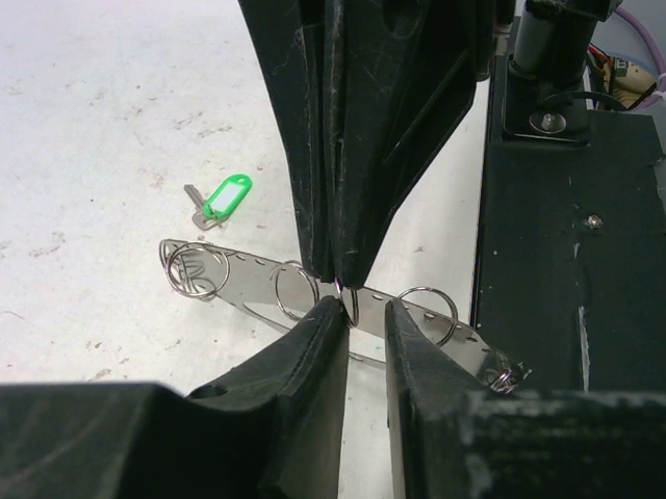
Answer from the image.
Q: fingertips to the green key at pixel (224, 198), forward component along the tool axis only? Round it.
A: 17 centimeters
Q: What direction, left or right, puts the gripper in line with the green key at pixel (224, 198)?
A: left
